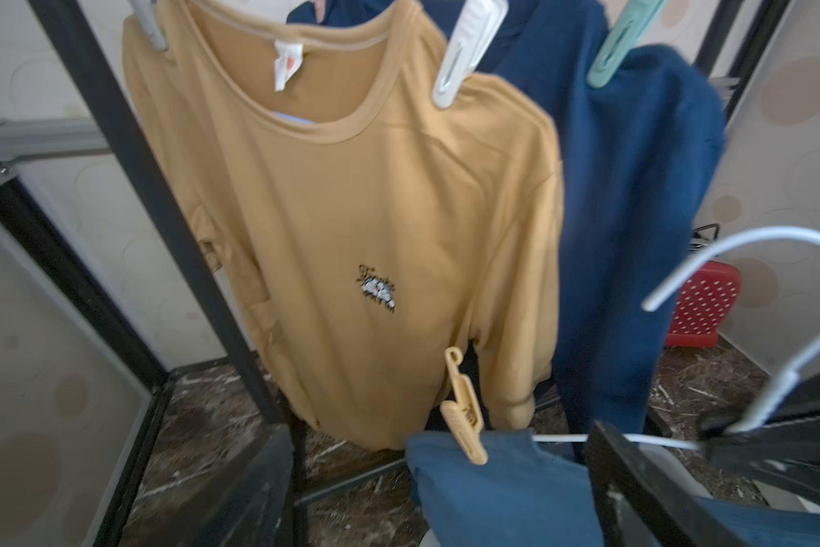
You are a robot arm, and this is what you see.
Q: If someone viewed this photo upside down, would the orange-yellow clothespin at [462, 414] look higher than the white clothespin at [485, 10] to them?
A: yes
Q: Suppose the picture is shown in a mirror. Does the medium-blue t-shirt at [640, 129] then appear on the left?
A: yes
